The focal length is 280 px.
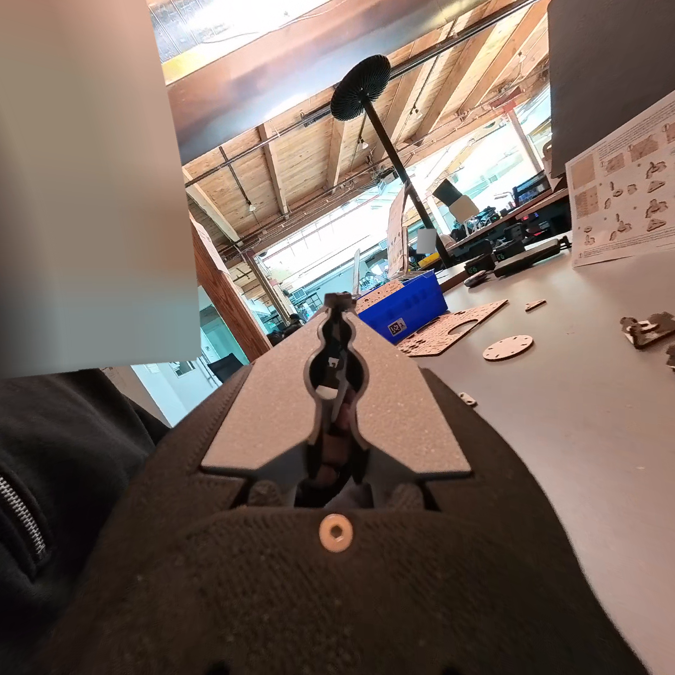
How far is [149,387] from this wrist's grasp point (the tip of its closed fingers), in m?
4.573

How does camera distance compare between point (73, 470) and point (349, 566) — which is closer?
point (349, 566)

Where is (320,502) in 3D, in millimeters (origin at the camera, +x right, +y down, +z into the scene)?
(-13, 123, 211)

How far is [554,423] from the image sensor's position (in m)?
0.191

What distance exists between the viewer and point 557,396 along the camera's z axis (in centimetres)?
21.4

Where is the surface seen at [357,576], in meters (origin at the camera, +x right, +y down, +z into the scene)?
(0.003, 0.038, 0.045)

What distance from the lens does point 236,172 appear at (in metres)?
4.390

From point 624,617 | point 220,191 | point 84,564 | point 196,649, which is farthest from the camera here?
point 220,191

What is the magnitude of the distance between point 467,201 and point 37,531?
3.252 m

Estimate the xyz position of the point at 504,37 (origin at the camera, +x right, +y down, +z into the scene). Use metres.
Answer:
(2.821, -5.058, 4.780)

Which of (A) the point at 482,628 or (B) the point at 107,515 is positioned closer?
(A) the point at 482,628

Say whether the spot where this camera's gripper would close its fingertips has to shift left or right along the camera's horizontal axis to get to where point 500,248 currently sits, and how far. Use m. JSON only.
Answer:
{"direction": "right", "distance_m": 0.457}

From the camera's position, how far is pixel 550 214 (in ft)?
6.698

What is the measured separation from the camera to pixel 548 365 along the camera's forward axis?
257mm

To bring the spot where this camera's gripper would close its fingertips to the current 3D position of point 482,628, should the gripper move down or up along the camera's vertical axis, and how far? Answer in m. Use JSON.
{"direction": "down", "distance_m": 0.056}

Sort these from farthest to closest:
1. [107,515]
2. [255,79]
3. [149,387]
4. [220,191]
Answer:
[220,191]
[149,387]
[255,79]
[107,515]

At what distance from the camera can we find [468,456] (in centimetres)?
6.7

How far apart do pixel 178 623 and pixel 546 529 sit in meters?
0.064

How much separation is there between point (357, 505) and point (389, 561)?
18.0 cm

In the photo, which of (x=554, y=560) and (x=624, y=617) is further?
(x=624, y=617)

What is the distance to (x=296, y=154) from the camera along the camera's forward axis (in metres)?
4.773

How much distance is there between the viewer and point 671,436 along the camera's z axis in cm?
14.4

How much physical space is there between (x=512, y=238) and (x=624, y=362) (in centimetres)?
71.9

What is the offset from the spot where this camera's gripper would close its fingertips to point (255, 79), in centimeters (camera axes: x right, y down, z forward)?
(-62.9, -195.9, 201.8)

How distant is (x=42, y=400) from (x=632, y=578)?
0.343m

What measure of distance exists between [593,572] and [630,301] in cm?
28.5

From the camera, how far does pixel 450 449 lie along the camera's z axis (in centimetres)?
6.9
